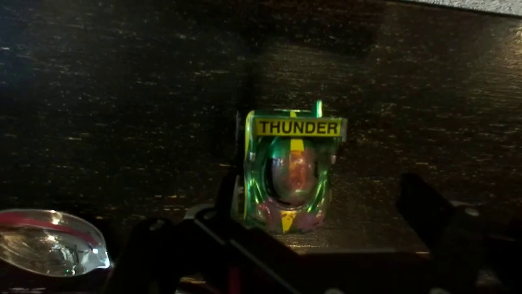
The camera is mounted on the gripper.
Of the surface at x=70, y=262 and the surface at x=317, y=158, the surface at x=317, y=158 is higher.
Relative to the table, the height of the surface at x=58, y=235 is 20 mm.
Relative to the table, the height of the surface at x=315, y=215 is 34 mm.
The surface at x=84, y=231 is 16 mm above the table.
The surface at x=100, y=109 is 0 mm above the table.
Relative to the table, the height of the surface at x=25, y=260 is 19 mm.
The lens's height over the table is 202 mm.
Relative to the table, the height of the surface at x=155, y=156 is 0 mm.
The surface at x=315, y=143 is 39 mm above the table.
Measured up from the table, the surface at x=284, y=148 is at 39 mm.
